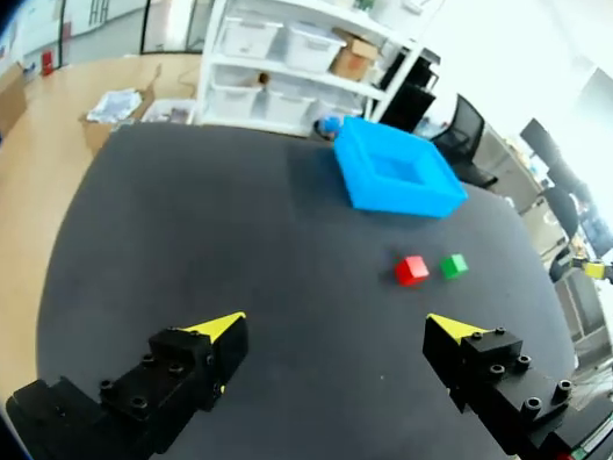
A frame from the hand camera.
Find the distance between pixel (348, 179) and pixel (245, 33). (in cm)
111.2 centimetres
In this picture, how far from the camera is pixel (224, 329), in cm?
9.0 centimetres
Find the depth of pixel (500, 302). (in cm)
35.8 centimetres
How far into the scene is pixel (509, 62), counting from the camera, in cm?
138.5 centimetres
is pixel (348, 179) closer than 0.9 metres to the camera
yes
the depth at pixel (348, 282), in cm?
28.6 centimetres
